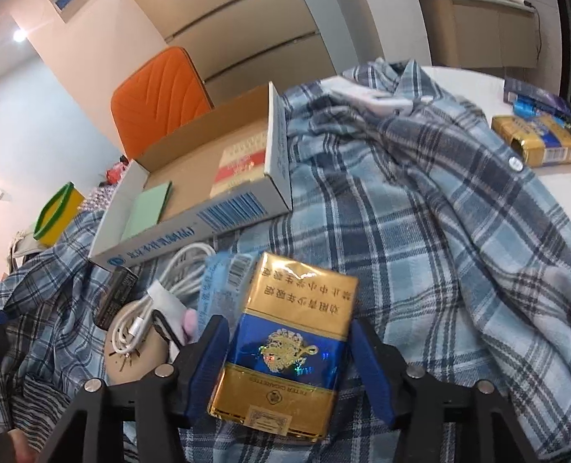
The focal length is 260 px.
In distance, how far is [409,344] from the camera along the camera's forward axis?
106mm

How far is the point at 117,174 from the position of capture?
2.38 meters

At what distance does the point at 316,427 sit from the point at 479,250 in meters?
0.12

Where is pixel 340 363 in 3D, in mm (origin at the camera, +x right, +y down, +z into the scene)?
(25, 60, 104)

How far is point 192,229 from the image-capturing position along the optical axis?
0.20 meters

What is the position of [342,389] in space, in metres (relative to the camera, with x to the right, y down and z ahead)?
(0.027, 0.074, 0.103)

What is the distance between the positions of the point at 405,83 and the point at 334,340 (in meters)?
0.28

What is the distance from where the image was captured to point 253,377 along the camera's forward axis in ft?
0.33

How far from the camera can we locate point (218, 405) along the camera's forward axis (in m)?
0.09

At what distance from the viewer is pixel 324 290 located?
0.386 feet

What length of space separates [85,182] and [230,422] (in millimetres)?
3388

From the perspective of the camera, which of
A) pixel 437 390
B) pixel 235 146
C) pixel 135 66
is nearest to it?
pixel 437 390

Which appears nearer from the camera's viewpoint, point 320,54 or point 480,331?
point 480,331

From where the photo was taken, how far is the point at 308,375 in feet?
0.33

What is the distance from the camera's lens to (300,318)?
111 mm

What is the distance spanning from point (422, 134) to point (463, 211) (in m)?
0.06

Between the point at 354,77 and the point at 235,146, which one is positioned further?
the point at 354,77

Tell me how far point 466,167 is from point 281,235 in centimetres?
13.7

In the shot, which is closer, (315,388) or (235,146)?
(315,388)

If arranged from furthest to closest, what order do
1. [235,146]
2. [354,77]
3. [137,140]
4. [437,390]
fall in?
[137,140]
[354,77]
[235,146]
[437,390]

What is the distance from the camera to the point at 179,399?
2.43 inches

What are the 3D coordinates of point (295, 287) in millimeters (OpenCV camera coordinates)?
(5, 26, 118)

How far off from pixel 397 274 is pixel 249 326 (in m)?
0.09
